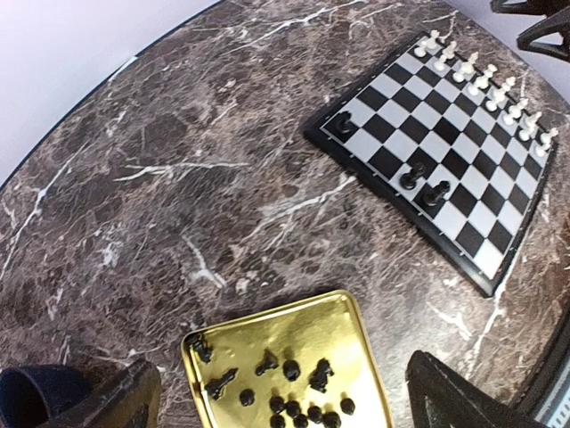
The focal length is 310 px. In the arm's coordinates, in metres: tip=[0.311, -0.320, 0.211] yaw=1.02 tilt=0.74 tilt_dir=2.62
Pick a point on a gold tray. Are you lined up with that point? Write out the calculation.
Gold tray: at (313, 329)
Going straight down, the gripper lands at: (289, 336)
Gap right in the picture ≈ 0.024 m
Gap up in the picture ≈ 0.007 m
Picture right, in the arm's axes = (cos(yaw), sin(yaw)) = (cos(1.02), sin(1.02)) = (0.523, 0.852)
Picture up, in the arm's axes = (-sin(yaw), cos(yaw)) = (-0.852, 0.523)
Move = gap right · picture right + gap up · picture up = 0.024 · (0.523, 0.852) + 0.007 · (-0.852, 0.523) = (0.007, 0.024) m
Target = tip + move = (0.311, -0.320) + (0.007, 0.024) = (0.318, -0.296) m
Length of the move = √(0.007² + 0.024²) = 0.025 m
Lined up (within 0.02 m)? 0.025 ≥ 0.02, so no
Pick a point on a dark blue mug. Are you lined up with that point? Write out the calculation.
Dark blue mug: at (36, 392)
Going straight down, the gripper lands at: (289, 336)
Gap right in the picture ≈ -0.256 m
Gap up in the picture ≈ -0.078 m
Picture right, in the arm's axes = (cos(yaw), sin(yaw)) = (cos(1.02), sin(1.02)) = (0.523, 0.852)
Picture up, in the arm's axes = (-sin(yaw), cos(yaw)) = (-0.852, 0.523)
Move = gap right · picture right + gap up · picture up = -0.256 · (0.523, 0.852) + (-0.078) · (-0.852, 0.523) = (-0.067, -0.259) m
Target = tip + move = (0.311, -0.320) + (-0.067, -0.259) = (0.244, -0.579) m
Length of the move = √((-0.067)² + (-0.259)²) = 0.268 m
Lined up (within 0.02 m)? 0.268 ≥ 0.02, so no
